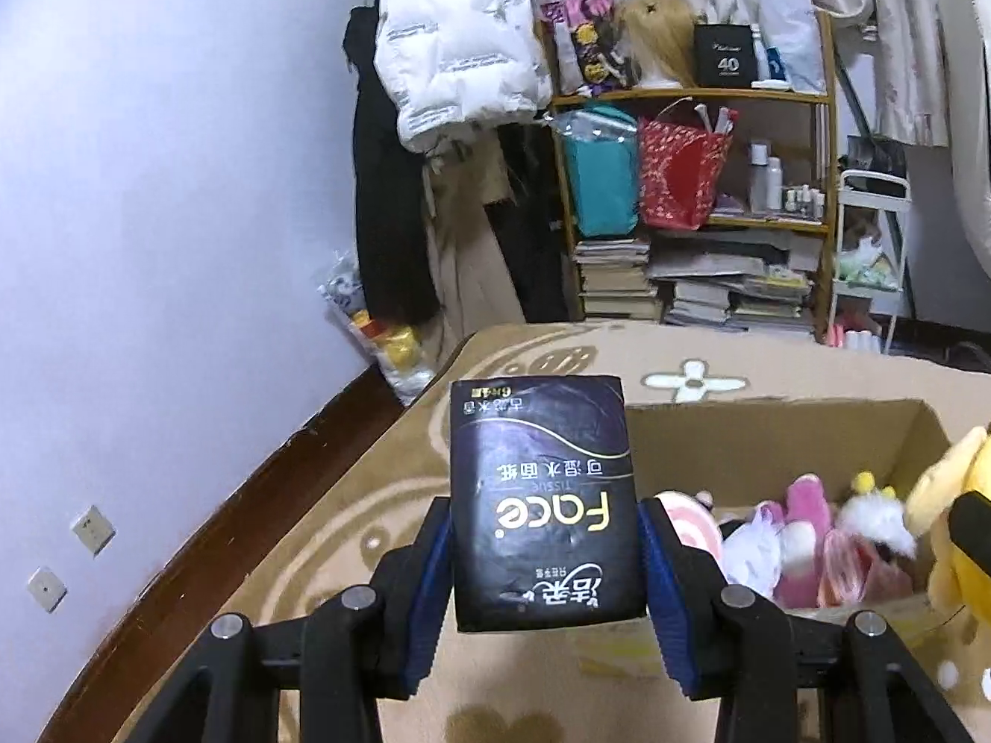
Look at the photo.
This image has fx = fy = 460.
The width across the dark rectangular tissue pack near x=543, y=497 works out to 4.3 centimeters.
